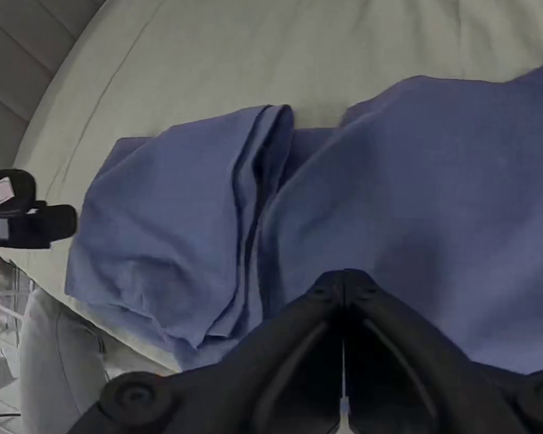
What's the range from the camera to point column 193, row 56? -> It's about 30.5 centimetres away.
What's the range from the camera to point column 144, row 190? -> It's about 22.2 centimetres away.
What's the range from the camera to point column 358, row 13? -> It's about 20.9 centimetres away.
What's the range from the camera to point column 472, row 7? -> It's about 15.6 centimetres away.
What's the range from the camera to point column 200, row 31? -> It's about 31.9 centimetres away.
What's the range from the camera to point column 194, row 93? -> It's about 27.9 centimetres away.
